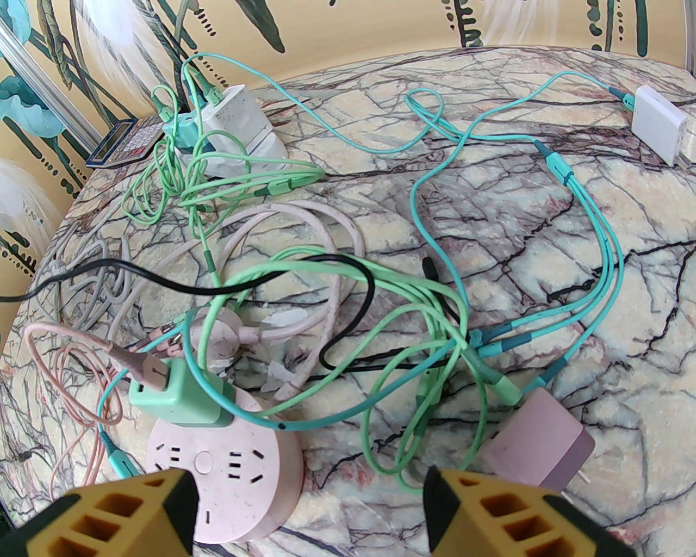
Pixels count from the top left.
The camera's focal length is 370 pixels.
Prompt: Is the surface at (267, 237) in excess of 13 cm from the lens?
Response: Yep.

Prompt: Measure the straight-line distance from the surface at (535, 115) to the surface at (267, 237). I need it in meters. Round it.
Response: Roughly 0.26 m in a straight line.

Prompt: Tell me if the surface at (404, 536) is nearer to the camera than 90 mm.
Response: Nope.

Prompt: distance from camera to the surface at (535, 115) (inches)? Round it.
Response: Its depth is about 10 in.

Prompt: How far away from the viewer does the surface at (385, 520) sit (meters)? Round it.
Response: 0.15 m, roughly.

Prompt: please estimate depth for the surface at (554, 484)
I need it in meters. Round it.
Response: Its depth is about 0.11 m.

